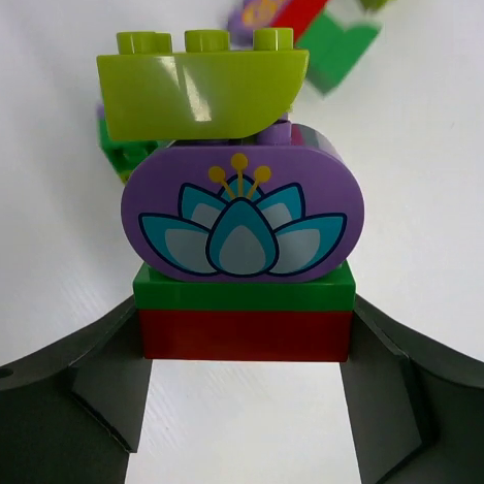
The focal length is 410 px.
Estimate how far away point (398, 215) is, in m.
0.310
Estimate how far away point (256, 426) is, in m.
0.318
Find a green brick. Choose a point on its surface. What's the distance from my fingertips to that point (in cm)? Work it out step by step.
Where the fingertips would meet: pixel (244, 300), depth ≈ 14.9 cm
Green brick: pixel (330, 293), depth ≈ 11.4 cm
Ahead = object depth − fingertip depth = 11.4 − 14.9 = -3.5 cm
Right of the fingertips ≈ 2.5 cm
Down from the fingertips ≈ -0.7 cm
Straight-line distance = √(ahead² + right² + down²) = √((-3.5)² + 2.5² + (-0.7)²) = 4.4 cm
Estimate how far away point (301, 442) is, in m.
0.325
